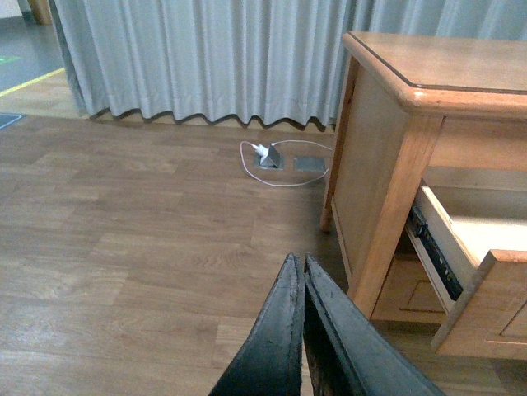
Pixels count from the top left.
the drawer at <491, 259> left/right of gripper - right
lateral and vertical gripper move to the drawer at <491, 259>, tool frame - right: 18 cm; down: 11 cm
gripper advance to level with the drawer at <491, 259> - 13 cm
